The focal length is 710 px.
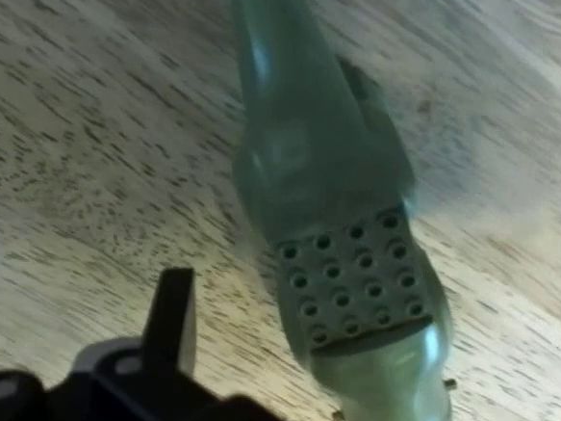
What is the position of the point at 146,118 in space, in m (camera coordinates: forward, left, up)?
(0.201, 0.039, 0.026)

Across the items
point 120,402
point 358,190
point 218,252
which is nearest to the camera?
point 120,402

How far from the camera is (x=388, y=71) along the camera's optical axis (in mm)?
199

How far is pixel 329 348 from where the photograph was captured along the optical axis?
17.0 cm

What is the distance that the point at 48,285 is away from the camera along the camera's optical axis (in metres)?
0.220

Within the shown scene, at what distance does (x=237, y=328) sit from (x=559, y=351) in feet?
0.345

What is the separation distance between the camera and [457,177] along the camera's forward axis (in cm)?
21.1

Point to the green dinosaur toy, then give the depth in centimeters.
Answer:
(322, 175), 15.5 centimeters

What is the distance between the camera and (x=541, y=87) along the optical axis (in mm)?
202

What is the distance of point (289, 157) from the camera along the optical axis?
6.08 inches

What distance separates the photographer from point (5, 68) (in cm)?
19.5

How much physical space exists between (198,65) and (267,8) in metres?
0.039

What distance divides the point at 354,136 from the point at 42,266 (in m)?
0.114

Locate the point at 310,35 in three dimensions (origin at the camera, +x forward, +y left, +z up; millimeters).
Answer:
(164, -7, 41)

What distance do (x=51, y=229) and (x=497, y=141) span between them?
0.135 metres

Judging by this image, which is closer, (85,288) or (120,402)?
(120,402)

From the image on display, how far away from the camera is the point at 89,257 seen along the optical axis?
0.711 feet

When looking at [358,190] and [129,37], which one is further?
[129,37]
